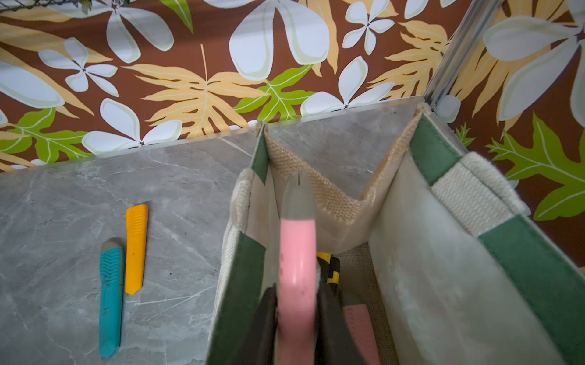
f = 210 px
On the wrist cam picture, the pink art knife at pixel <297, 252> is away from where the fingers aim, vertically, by 3.3 centimeters up.
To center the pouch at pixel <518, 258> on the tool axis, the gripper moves 12.3 centimeters to the right and 0.3 centimeters up.
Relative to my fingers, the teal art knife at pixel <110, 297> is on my left.
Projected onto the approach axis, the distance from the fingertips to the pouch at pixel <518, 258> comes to 2.1 centimeters.
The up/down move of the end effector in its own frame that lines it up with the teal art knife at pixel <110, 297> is 18.7 centimeters down.
